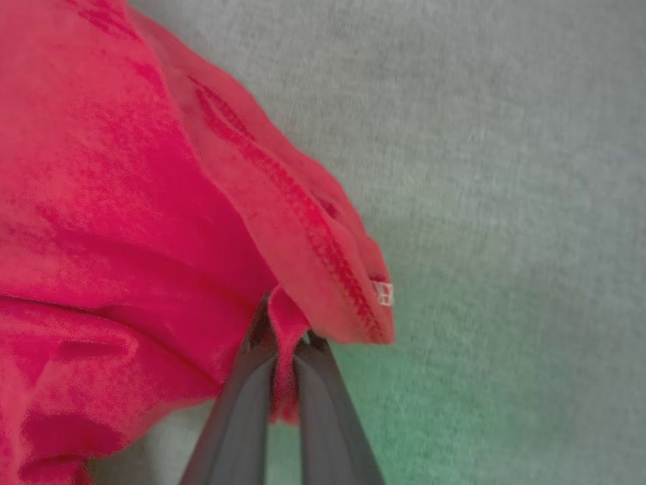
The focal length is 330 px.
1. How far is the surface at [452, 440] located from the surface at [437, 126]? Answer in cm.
Around 10.8 centimetres, point to point.
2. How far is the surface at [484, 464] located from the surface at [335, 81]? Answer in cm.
Around 14.1 centimetres, point to point.
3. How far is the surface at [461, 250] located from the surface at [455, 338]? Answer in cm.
Around 3.0 centimetres, point to point.
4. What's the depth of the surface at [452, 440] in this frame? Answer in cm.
Approximately 11.2 centimetres.
